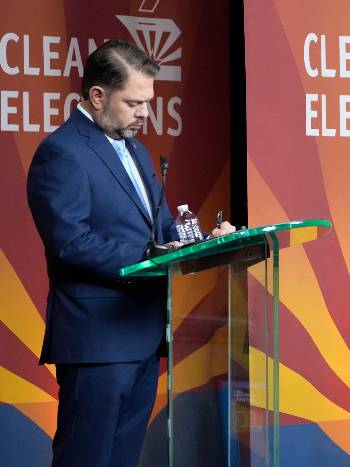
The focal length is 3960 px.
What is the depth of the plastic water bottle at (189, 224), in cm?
1022.4
